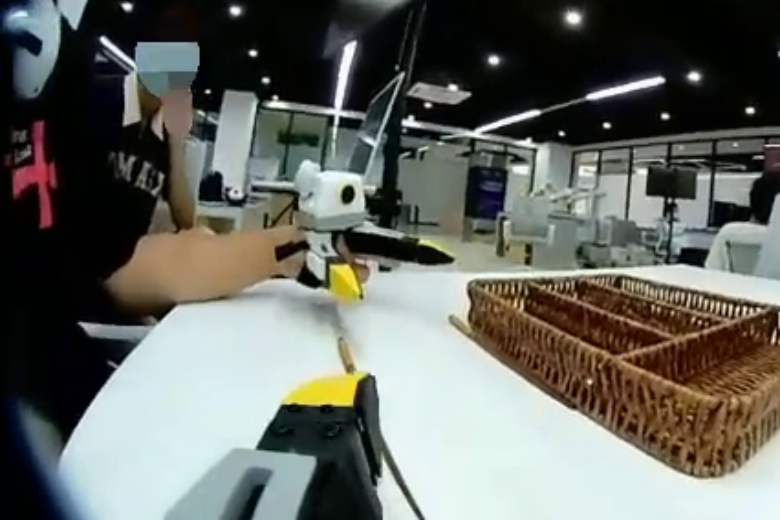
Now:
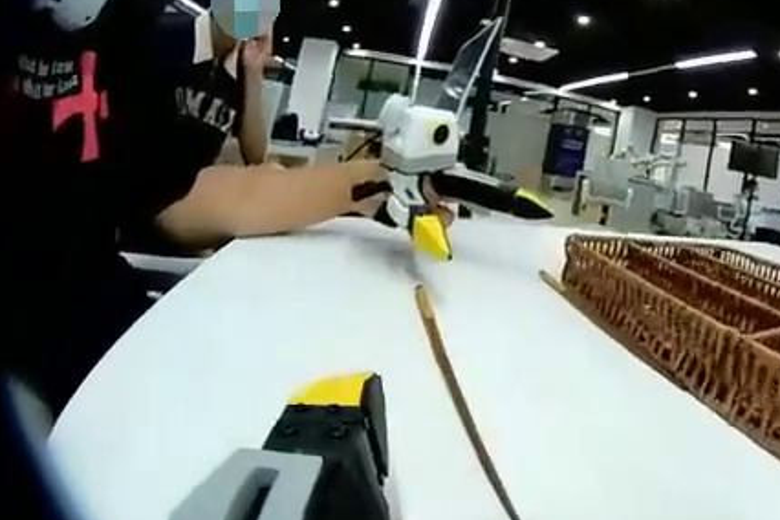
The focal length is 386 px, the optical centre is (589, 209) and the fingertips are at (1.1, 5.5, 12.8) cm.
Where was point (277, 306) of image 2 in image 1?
[222, 363]
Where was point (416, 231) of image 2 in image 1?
[333, 280]
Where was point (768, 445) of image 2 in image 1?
[648, 449]
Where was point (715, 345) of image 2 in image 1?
[589, 366]
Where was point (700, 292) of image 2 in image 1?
[591, 320]
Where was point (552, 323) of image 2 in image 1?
[459, 363]
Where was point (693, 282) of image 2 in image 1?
[584, 313]
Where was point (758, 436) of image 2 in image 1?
[638, 442]
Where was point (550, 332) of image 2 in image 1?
[457, 371]
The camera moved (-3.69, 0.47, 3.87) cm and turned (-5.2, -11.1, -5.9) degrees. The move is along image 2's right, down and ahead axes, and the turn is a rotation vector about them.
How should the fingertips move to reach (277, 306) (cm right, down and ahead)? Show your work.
Match in image 1: (222, 363)
Lens distortion: too large to triangulate
Depth by eye ≈ 20.6 cm
Right of the camera ≈ -22.8 cm
Down from the camera ≈ 7.1 cm
From the fingertips = (right, down, depth) − fingertips = (-22.8, 7.1, 20.6) − (1.1, 5.5, 12.8) = (-23.9, 1.6, 7.8) cm
Between the fingers? no
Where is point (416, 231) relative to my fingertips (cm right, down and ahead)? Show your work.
Match in image 1: (333, 280)
Lens distortion: too large to triangulate
Depth by eye ≈ 30.6 cm
Right of the camera ≈ -14.8 cm
Down from the camera ≈ 1.9 cm
From the fingertips = (right, down, depth) − fingertips = (-14.8, 1.9, 30.6) − (1.1, 5.5, 12.8) = (-15.9, -3.6, 17.8) cm
Between the fingers? no
